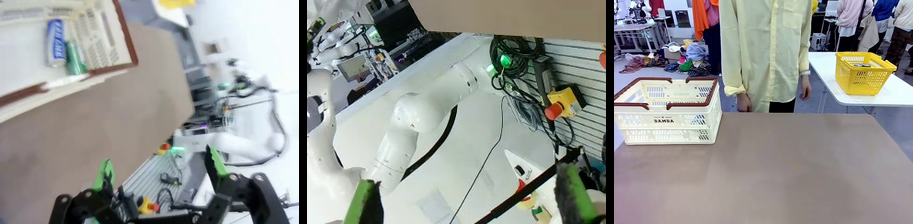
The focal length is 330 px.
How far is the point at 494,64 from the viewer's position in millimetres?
1015

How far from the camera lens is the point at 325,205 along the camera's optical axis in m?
1.932

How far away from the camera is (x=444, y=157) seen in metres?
2.180

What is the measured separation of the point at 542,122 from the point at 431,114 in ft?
1.291

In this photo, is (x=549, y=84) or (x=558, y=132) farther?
(x=558, y=132)

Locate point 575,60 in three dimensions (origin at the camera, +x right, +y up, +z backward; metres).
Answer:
(0.298, 0.125, -0.780)

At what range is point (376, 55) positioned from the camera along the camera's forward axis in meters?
3.266

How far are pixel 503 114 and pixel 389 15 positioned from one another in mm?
1311

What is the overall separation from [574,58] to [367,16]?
2.332m

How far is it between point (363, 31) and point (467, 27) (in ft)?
7.588

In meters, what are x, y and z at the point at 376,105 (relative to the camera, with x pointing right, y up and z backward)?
(-0.474, 0.032, -1.916)

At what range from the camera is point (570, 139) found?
1052mm

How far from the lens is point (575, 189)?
12.1cm

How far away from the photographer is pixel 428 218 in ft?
7.378

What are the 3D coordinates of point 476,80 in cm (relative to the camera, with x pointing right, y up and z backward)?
(6.5, 10.1, -105.3)

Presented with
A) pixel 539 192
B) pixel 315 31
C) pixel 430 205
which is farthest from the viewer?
pixel 430 205

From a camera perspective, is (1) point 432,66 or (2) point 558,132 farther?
(1) point 432,66

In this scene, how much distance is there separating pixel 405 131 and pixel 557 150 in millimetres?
541

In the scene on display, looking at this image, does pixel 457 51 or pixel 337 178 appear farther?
pixel 457 51

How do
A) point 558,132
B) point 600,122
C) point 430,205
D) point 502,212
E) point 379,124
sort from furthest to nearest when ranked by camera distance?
point 430,205 > point 379,124 > point 558,132 > point 600,122 > point 502,212

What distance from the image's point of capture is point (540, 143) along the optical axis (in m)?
1.249

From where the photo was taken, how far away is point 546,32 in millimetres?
579

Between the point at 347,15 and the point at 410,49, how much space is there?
185.7 centimetres
